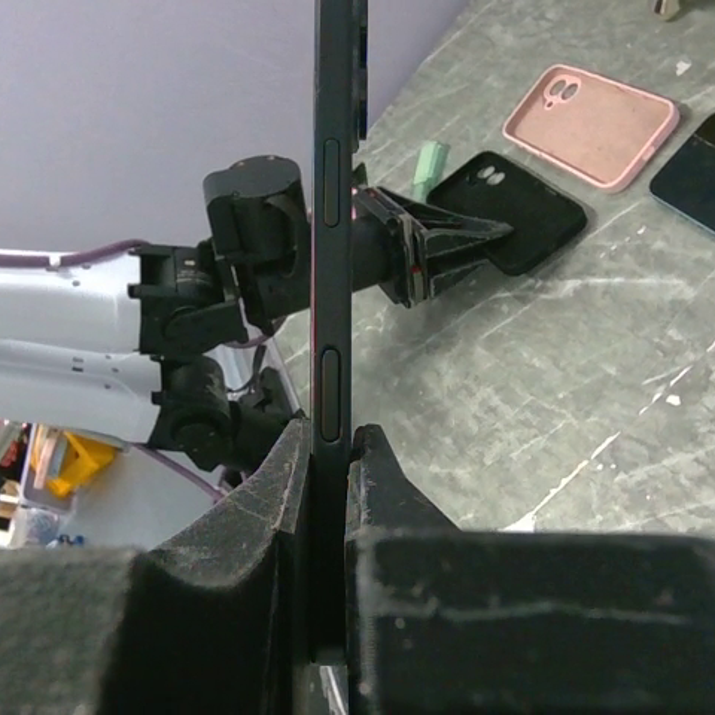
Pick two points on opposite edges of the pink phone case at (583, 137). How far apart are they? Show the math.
Actual size ≈ 8.2 cm
Edge pixels: (566, 171), (613, 81)
Apparent size = sqrt((613 - 566)^2 + (171 - 81)^2) = 102 px
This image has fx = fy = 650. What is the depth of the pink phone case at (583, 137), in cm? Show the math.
Depth = focal length * actual size / apparent size = 650 * 8.2 / 102 = 52.3 cm
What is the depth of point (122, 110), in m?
0.684
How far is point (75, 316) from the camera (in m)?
0.442
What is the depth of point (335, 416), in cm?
12.0
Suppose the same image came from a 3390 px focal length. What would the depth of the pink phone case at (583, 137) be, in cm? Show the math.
Depth = focal length * actual size / apparent size = 3390 * 8.2 / 102 = 272.5 cm
